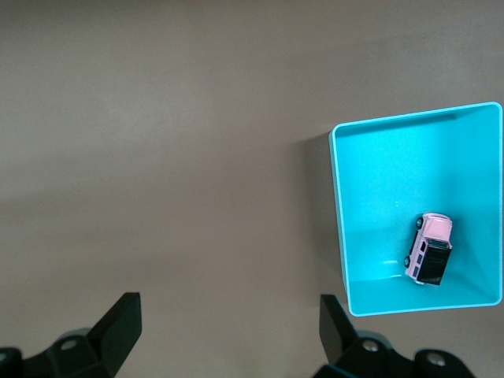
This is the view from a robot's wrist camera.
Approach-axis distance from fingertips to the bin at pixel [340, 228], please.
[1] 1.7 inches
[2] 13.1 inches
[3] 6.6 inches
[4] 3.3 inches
[2]
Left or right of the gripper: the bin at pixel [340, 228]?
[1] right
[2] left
[1]
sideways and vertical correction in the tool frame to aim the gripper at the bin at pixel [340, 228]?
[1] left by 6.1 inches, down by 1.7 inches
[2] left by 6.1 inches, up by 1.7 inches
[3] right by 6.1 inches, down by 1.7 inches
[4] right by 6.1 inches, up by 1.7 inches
[3]
